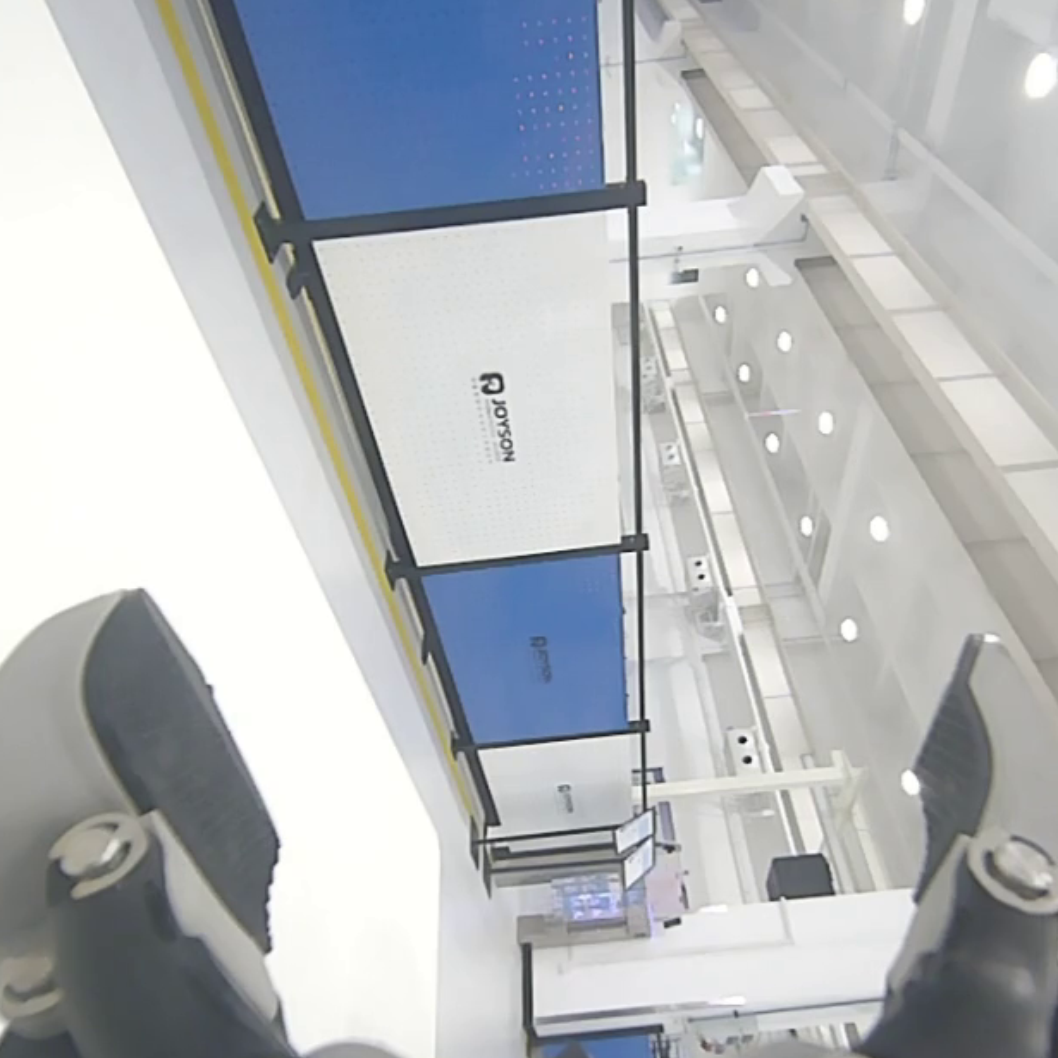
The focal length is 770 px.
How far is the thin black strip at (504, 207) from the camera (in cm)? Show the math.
True span ≈ 98.2 cm
Opposite edges: (281, 233), (645, 192)
Span in the image = √((645 − 281)² + (233 − 192)²) = 366 px
Distance from the camera = focal length × true span ÷ span in the image = 770 × 98.2 ÷ 366 = 206.6 cm
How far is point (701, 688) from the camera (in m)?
6.03
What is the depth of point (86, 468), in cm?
34.4
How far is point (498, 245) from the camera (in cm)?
210.3
